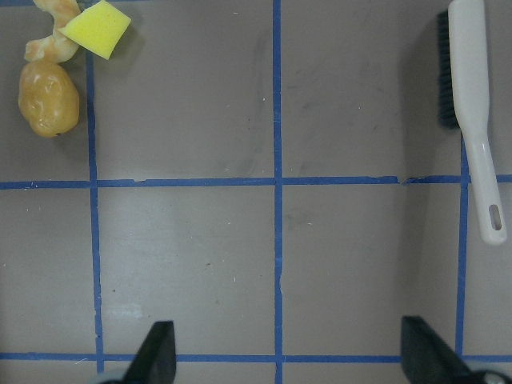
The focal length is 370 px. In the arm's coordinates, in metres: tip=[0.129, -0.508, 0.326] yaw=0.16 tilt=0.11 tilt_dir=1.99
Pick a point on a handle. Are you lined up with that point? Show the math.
Handle: pixel (490, 210)
Where the gripper would land: (276, 237)
Offset right in the picture: about 0.231 m
Offset up in the picture: about 0.035 m
Picture right, in the arm's axes = (cos(yaw), sin(yaw)) = (cos(0.16), sin(0.16)) = (0.987, 0.159)
Picture up, in the arm's axes = (-sin(yaw), cos(yaw)) = (-0.159, 0.987)
Move = offset right * picture right + offset up * picture up = 0.231 * (0.987, 0.159) + 0.035 * (-0.159, 0.987) = (0.222, 0.071) m
Target = tip + move = (0.129, -0.508) + (0.222, 0.071) = (0.351, -0.437) m
Length of the move = sqrt(0.222^2 + 0.071^2) = 0.233 m
Lined up (within 0.02 m)? 0.233 >= 0.02, so no
